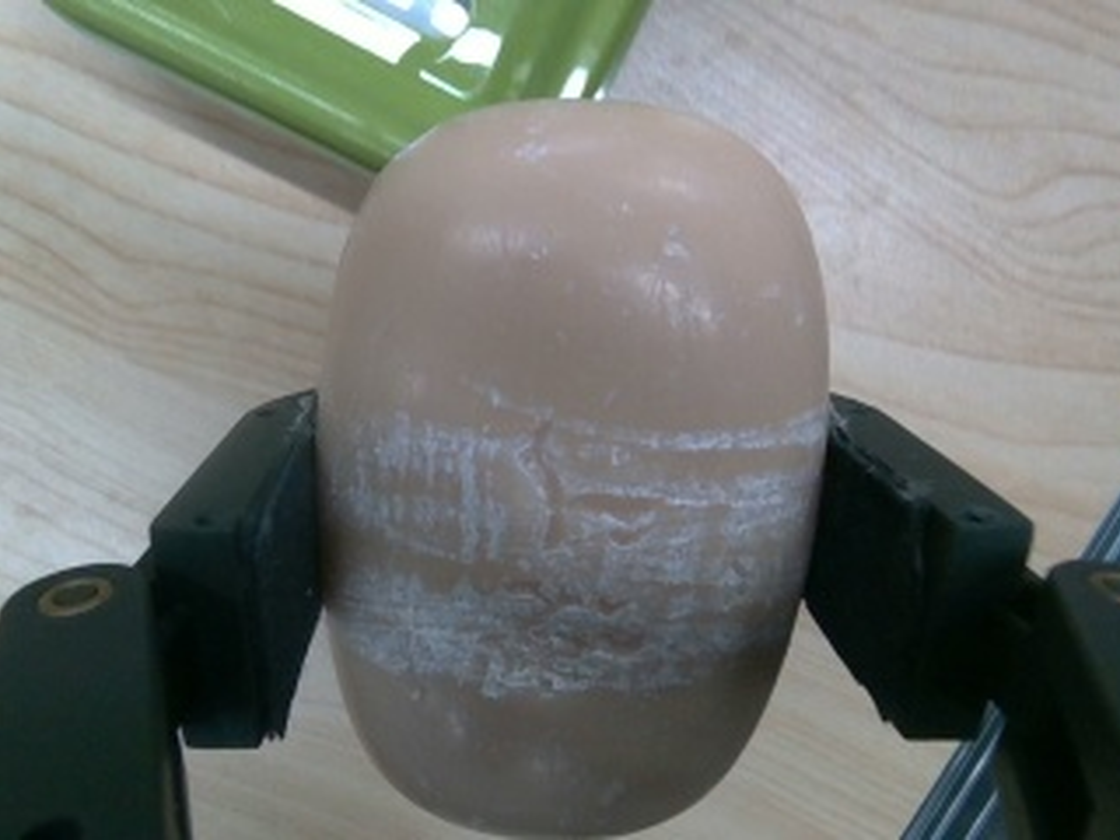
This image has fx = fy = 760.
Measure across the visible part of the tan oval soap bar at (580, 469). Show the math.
Real span ≈ 4.7 cm
Edge pixels: (320, 469), (817, 469)
Span in pixels = 817 − 320 = 497 px
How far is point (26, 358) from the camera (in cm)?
15.2
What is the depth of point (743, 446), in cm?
6.7
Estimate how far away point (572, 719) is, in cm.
7.4
